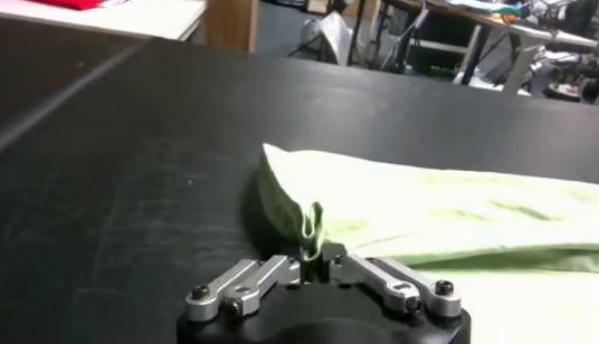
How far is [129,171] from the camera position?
0.265m

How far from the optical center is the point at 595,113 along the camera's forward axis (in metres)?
0.611

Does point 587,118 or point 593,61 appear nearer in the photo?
point 587,118

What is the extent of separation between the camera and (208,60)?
507 millimetres

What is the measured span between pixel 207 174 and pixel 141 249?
0.086 m

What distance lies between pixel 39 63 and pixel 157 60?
129 millimetres

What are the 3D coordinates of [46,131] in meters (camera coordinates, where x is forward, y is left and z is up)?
(0.293, 0.205, 0.033)

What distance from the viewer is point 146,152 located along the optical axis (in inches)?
11.46

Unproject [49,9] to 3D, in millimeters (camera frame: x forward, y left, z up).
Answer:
(603, 421, 273)

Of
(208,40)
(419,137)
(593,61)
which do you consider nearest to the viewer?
(419,137)

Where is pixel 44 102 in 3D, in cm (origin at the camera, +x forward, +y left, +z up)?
(33.2, 23.5, 6.4)

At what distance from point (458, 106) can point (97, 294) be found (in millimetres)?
498

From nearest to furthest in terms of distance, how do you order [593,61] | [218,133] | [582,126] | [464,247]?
[464,247] → [218,133] → [582,126] → [593,61]

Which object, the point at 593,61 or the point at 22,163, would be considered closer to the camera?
the point at 22,163

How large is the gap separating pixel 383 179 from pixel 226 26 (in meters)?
0.918

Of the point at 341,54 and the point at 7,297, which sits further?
the point at 341,54

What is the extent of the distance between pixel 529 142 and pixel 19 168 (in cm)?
51.9

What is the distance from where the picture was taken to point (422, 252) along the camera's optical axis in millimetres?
246

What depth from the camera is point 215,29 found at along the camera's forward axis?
111.9 centimetres

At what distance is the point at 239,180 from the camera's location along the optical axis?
0.918 feet

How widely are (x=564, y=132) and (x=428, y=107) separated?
0.641 ft

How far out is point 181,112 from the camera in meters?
0.362

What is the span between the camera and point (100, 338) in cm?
16.1
